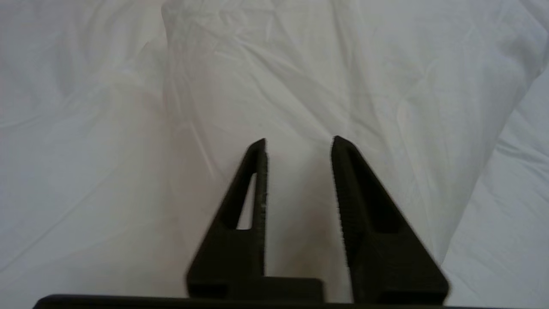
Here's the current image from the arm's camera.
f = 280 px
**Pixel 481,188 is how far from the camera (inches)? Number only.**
11.6

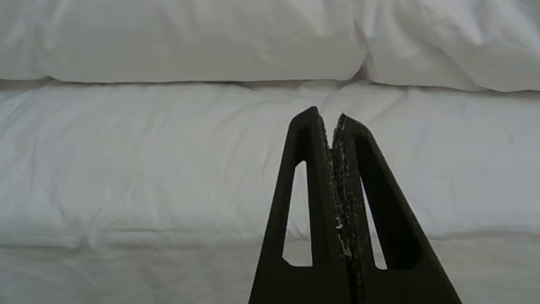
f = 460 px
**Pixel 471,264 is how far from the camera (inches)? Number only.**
14.3

